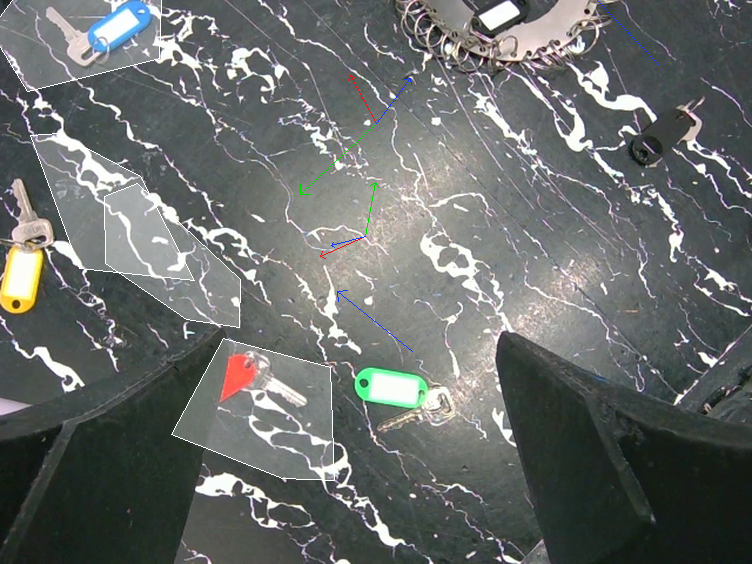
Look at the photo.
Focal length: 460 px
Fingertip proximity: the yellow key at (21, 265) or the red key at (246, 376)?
red key
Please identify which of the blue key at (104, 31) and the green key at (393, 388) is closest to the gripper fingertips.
green key
